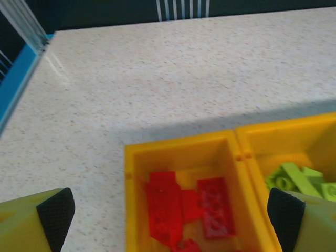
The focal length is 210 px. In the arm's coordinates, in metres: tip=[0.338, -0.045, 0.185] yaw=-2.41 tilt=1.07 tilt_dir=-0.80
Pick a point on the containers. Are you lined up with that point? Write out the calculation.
Containers: at (178, 144)
Going straight down, the gripper lands at: (180, 235)
Error right in the picture: about 0.001 m
Error up in the picture: about 0.085 m
Picture right, in the arm's axes = (cos(yaw), sin(yaw)) = (cos(-2.41), sin(-2.41)) = (-0.744, -0.668)
Picture up, in the arm's axes = (-sin(yaw), cos(yaw)) = (0.668, -0.744)
Move = error right * picture right + error up * picture up = 0.001 * (-0.744, -0.668) + 0.085 * (0.668, -0.744) = (0.056, -0.064) m
Goal = tip + move = (0.338, -0.045) + (0.056, -0.064) = (0.394, -0.109) m
Distance to move = sqrt(0.056^2 + (-0.064)^2) = 0.085 m
Lined up (within 0.02 m)? 0.085 >= 0.02, so no
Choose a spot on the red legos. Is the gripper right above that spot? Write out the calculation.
Red legos: at (212, 207)
Going straight down, the gripper lands at: (180, 235)
Error right in the picture: about 0.038 m
Error up in the picture: about 0.030 m
Picture right, in the arm's axes = (cos(yaw), sin(yaw)) = (cos(-2.41), sin(-2.41)) = (-0.744, -0.668)
Picture up, in the arm's axes = (-sin(yaw), cos(yaw)) = (0.668, -0.744)
Move = error right * picture right + error up * picture up = 0.038 * (-0.744, -0.668) + 0.030 * (0.668, -0.744) = (-0.008, -0.048) m
Goal = tip + move = (0.338, -0.045) + (-0.008, -0.048) = (0.330, -0.093) m
Distance to move = sqrt((-0.008)^2 + (-0.048)^2) = 0.049 m
Lined up (within 0.02 m)? 0.049 >= 0.02, so no
